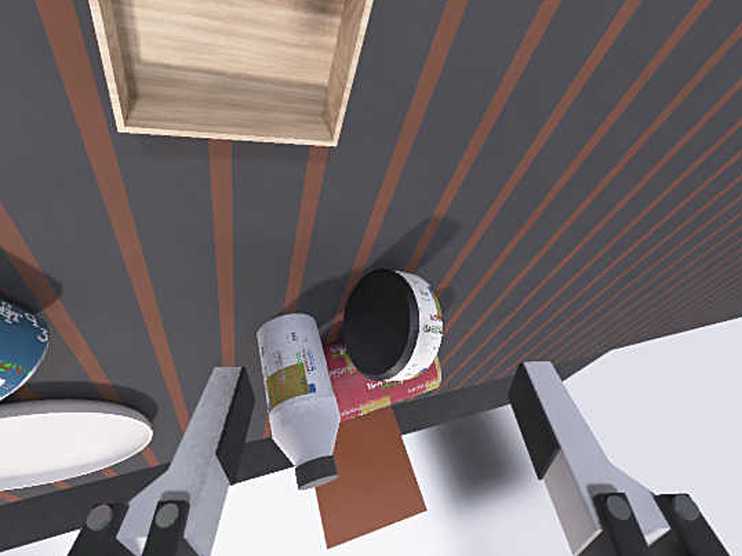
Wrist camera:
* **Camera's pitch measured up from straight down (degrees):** 58°
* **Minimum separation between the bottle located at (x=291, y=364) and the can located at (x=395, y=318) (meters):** 0.022 m
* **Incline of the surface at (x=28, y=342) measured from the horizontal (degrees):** 80°
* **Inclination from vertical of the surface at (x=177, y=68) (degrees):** 90°
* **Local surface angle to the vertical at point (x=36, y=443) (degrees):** 90°
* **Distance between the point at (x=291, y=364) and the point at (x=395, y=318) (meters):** 0.092 m
